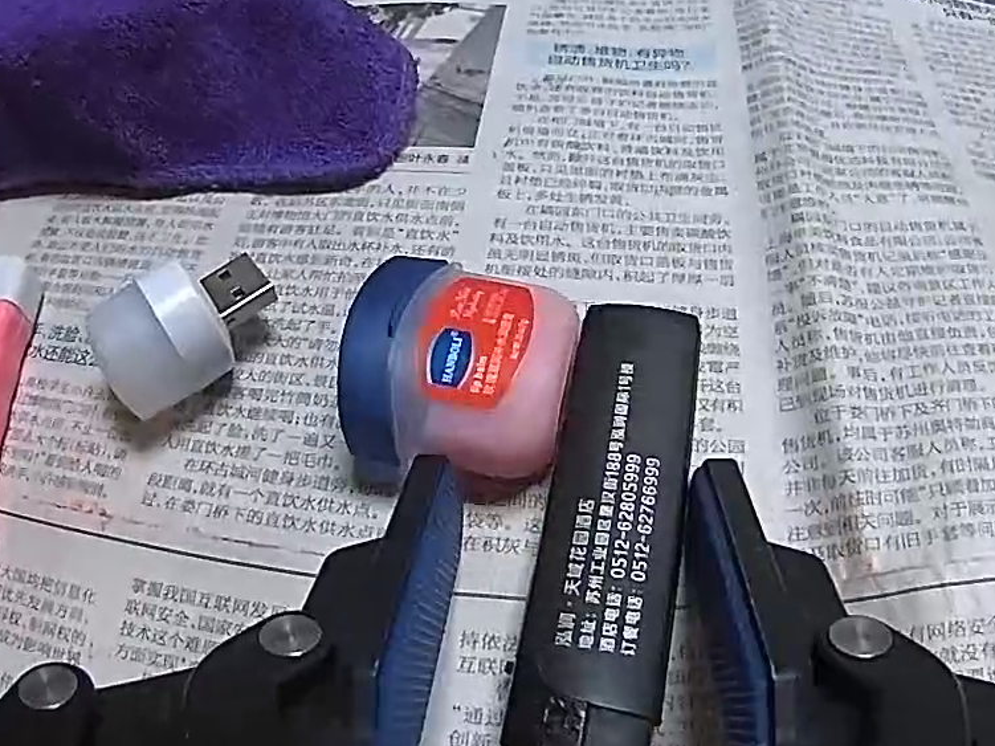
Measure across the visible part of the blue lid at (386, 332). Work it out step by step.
Real size ≈ 3.5 cm
Edge pixels: (356, 465), (405, 256)
Size in the image = √((405 − 356)² + (465 − 256)²) = 215 px
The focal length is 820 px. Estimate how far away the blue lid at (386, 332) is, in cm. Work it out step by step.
Depth = focal length × real size / size in the image = 820 × 3.5 / 215 = 13.3 cm
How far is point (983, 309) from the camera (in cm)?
14.6
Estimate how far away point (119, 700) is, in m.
0.07
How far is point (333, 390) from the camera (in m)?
0.14
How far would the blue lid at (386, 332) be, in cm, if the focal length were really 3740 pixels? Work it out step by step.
Depth = focal length × real size / size in the image = 3740 × 3.5 / 215 = 60.9 cm
